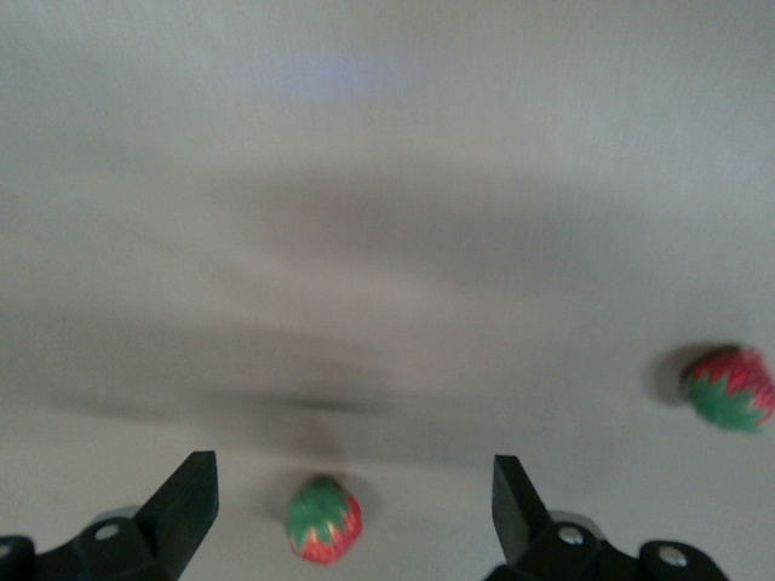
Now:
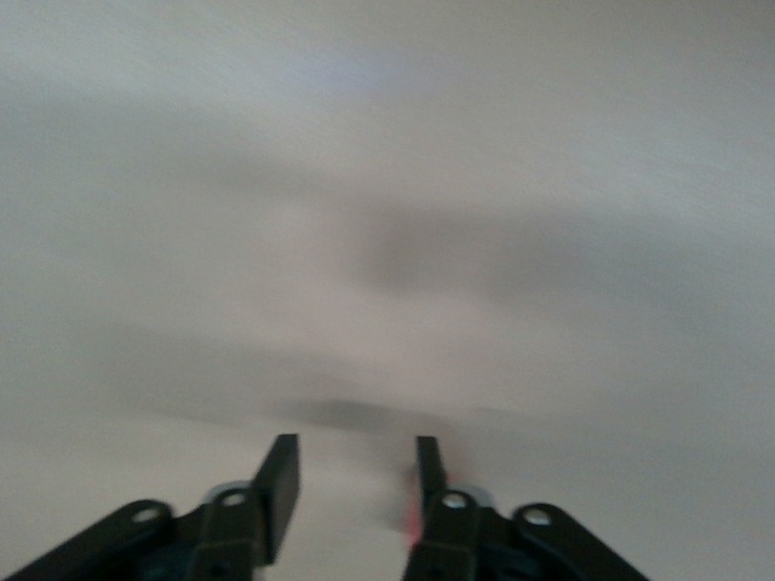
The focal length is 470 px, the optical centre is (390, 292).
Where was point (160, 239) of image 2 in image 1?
[482, 93]
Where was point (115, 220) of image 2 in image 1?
[437, 69]
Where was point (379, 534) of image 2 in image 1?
[622, 417]
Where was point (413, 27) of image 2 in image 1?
out of view
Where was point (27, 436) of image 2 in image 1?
[288, 321]
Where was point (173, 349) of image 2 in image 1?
[468, 221]
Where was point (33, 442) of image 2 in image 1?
[293, 328]
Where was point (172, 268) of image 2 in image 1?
[487, 128]
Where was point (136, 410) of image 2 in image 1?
[413, 291]
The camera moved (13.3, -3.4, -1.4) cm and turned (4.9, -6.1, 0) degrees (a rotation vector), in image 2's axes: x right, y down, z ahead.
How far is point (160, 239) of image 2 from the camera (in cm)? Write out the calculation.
Same point in image 1: (482, 93)
Lens distortion: small
Corrected for the turn = (482, 93) rotated by (-4.9, 6.1, 0) degrees = (531, 134)
Disparity in x = 531 - 160 = 371 px
Pixels from centre = 531 - 390 = 141 px
Depth = (focal length * move right - pixels from centre * move ahead) / disparity = (470 * 13.3 - 141 * (-1.4)) / 371 = (6251 - (-197.4)) / 371 = 6448.4 / 371 = 17.4 cm
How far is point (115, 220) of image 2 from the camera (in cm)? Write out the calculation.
Same point in image 1: (437, 69)
Lens distortion: small
Corrected for the turn = (437, 69) rotated by (-4.9, 6.1, 0) degrees = (486, 113)
Disparity in x = 486 - 115 = 371 px
Pixels from centre = 486 - 390 = 96 px
Depth = (focal length * move right - pixels from centre * move ahead) / disparity = (470 * 13.3 - 96 * (-1.4)) / 371 = (6251 - (-134.4)) / 371 = 6385.4 / 371 = 17.2 cm
